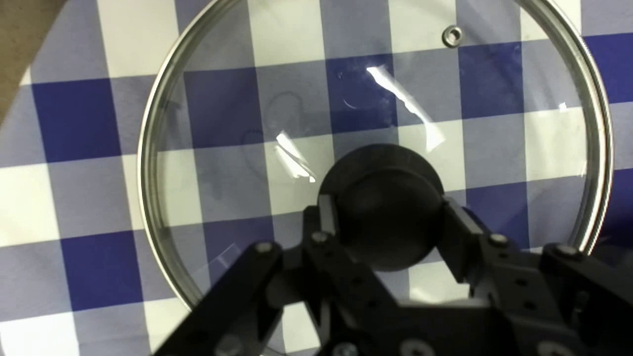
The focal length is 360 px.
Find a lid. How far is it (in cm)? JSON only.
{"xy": [299, 80], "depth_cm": 21.3}
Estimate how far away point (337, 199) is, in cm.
16.0
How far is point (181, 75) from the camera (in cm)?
20.7
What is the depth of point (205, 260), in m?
0.221
